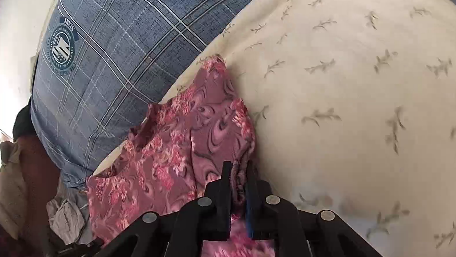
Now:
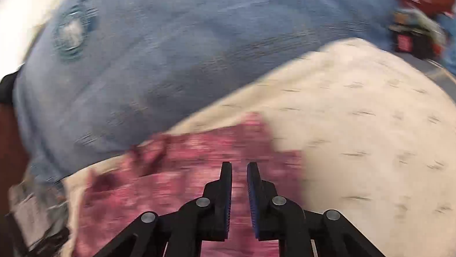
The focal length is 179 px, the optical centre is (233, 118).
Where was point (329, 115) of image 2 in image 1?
[290, 38]
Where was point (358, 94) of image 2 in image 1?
[322, 8]
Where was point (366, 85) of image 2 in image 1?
out of view
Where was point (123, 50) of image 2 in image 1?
[104, 46]
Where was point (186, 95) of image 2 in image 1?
[162, 64]
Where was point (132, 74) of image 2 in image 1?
[115, 63]
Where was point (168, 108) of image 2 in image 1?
[151, 80]
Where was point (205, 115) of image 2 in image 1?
[184, 77]
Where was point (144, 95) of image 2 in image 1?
[129, 76]
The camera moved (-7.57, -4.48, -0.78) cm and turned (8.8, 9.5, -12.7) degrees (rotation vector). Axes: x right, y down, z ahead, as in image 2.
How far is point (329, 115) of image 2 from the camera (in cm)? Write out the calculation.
Same point in image 1: (290, 38)
Lens distortion: too large to triangulate
Depth ≈ 20.6 cm
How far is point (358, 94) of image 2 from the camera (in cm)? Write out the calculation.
Same point in image 1: (322, 8)
Lens distortion: too large to triangulate
Depth ≈ 20.1 cm
